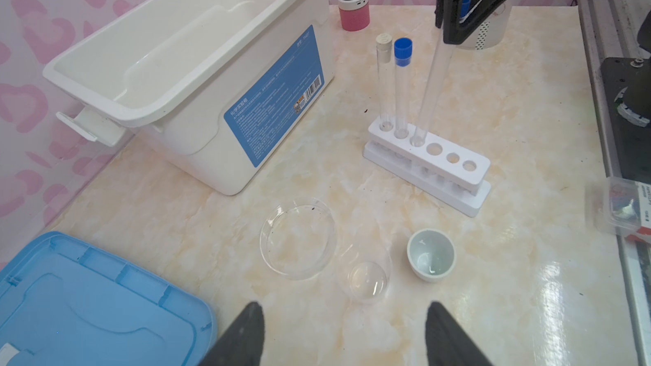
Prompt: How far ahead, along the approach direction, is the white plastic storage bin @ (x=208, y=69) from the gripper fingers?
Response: The white plastic storage bin @ (x=208, y=69): 20.8 centimeters.

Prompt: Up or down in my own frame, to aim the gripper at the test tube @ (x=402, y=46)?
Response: Move the gripper up.

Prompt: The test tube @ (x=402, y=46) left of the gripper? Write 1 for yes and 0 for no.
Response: 0

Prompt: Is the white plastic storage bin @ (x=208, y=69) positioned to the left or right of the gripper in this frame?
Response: left

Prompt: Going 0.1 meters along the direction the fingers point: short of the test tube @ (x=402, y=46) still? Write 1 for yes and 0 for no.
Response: 1

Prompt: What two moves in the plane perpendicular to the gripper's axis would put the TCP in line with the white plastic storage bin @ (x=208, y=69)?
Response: Move 12.2 centimeters left and 4.2 centimeters up.

